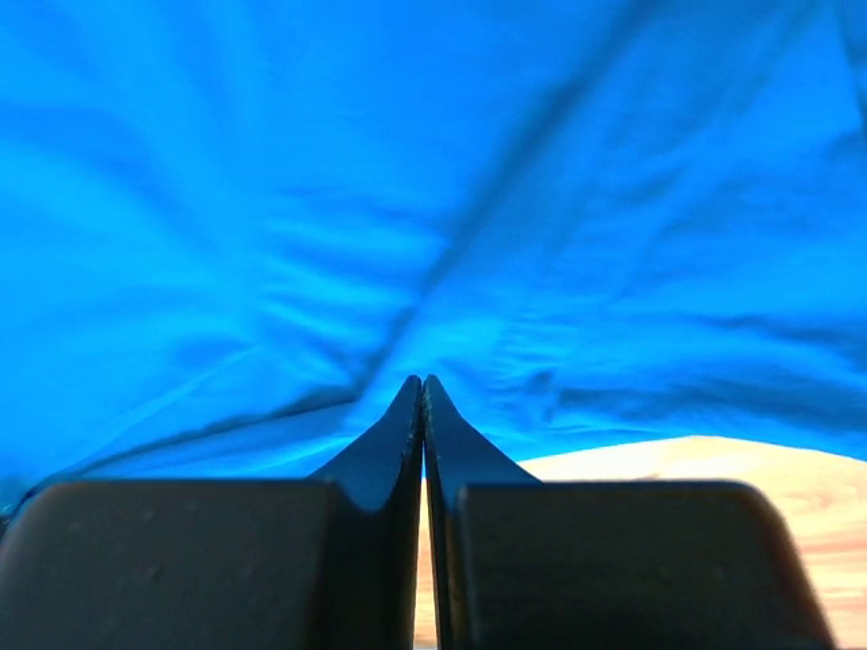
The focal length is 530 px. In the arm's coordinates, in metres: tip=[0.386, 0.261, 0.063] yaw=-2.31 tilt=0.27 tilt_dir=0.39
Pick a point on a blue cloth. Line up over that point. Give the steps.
Blue cloth: at (585, 210)
Where the gripper would land: (451, 309)
Error right in the picture ≈ 0.035 m
Error up in the picture ≈ 0.043 m
Picture right, in the arm's axes = (cos(yaw), sin(yaw)) = (cos(-2.31), sin(-2.31)) = (-0.674, -0.739)
Picture up, in the arm's axes = (-sin(yaw), cos(yaw)) = (0.739, -0.674)
Move = error right × picture right + error up × picture up = 0.035 × (-0.674, -0.739) + 0.043 × (0.739, -0.674) = (0.008, -0.055) m
Goal = tip + move = (0.386, 0.261) + (0.008, -0.055) = (0.394, 0.206) m
Length of the move = √(0.008² + (-0.055)²) = 0.056 m
Already lined up (within 0.02 m)? 0.056 ≥ 0.02, so no
